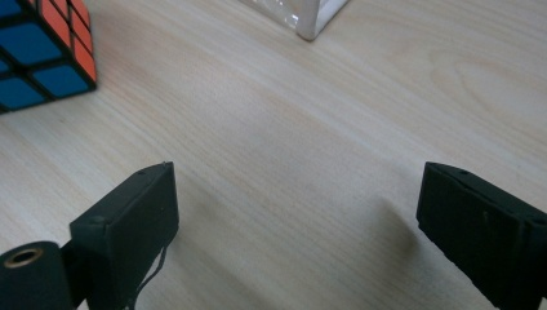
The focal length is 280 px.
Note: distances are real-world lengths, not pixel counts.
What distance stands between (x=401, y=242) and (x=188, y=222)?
0.257 ft

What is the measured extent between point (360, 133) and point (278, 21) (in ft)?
0.251

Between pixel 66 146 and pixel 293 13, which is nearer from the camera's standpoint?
pixel 66 146

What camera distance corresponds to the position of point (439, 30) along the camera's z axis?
14.8 centimetres

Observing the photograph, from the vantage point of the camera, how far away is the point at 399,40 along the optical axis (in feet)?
0.474

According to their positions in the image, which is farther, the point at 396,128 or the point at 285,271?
the point at 396,128

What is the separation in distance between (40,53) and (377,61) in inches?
5.60

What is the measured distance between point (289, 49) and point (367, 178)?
0.074 meters

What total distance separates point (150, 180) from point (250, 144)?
5.2 centimetres

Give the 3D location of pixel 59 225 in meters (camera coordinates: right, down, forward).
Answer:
(-0.078, 0.026, 0.102)

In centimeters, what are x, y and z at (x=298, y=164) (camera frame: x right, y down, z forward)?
(1.0, 0.4, 11.4)

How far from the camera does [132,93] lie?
0.127 meters

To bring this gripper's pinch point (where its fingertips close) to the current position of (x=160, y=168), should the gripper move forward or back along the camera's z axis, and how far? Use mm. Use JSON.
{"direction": "back", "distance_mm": 33}

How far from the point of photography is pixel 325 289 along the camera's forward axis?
0.095 m

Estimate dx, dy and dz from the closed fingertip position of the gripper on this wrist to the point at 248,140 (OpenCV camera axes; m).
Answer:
(-0.019, -0.013, 0.006)

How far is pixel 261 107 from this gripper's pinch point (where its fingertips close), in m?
0.033

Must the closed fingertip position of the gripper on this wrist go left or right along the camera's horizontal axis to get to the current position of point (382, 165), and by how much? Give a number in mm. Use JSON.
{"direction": "right", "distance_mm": 36}

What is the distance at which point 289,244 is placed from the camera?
0.101m

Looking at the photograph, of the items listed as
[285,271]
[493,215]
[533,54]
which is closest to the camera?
[493,215]

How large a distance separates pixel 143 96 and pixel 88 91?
2.4 centimetres

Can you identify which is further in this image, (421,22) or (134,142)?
(421,22)

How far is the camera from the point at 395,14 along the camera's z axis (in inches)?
6.02

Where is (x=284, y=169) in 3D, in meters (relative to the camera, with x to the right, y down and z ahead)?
(0.005, 0.006, 0.113)

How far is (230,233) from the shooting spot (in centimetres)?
10.2

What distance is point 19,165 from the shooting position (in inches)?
4.38

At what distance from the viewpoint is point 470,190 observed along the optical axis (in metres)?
0.069

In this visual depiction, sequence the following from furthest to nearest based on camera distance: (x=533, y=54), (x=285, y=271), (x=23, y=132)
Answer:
1. (x=533, y=54)
2. (x=23, y=132)
3. (x=285, y=271)
